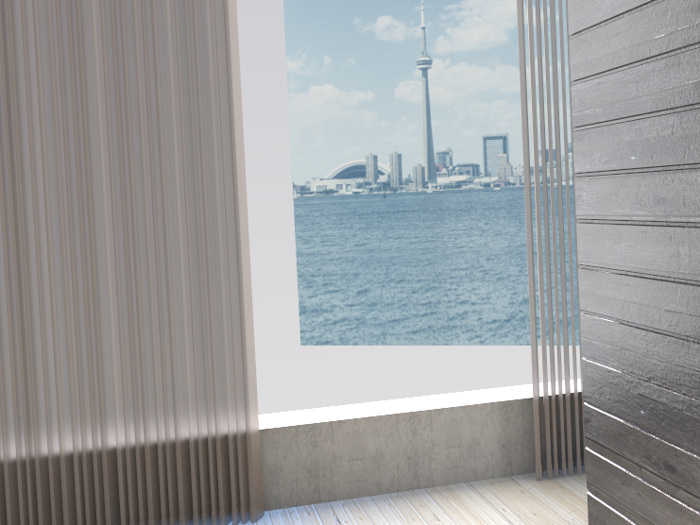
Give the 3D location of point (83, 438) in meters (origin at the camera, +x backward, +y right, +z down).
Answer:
(-2.50, -0.77, 0.51)

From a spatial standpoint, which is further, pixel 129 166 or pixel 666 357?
pixel 129 166

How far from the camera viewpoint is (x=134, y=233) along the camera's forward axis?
249 cm

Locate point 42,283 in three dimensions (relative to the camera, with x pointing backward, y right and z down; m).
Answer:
(-2.45, -0.88, 0.06)

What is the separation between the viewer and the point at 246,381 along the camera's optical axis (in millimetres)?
2585

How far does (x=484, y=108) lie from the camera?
31.2m

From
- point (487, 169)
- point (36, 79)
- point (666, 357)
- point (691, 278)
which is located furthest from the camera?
point (487, 169)

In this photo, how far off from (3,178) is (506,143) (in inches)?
1169

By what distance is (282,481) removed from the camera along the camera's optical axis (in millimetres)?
2710

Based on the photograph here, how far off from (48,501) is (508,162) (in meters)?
29.7

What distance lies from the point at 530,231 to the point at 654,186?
86 centimetres

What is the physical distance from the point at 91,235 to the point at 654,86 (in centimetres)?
159

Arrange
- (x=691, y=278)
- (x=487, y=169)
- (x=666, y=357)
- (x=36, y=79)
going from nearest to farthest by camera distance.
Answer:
(x=691, y=278) → (x=666, y=357) → (x=36, y=79) → (x=487, y=169)

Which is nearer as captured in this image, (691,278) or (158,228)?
(691,278)

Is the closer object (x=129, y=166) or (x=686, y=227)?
(x=686, y=227)

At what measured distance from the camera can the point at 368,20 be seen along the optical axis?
32.2 metres

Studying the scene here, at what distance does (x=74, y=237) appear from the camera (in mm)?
2456

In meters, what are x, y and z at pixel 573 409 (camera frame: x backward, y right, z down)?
(-2.91, 0.78, 0.51)

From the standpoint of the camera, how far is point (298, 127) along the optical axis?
3350cm

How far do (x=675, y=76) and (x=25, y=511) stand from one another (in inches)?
82.9

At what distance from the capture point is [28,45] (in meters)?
2.40

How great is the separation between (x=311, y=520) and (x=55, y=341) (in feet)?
3.04

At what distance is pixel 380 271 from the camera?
33.0 m
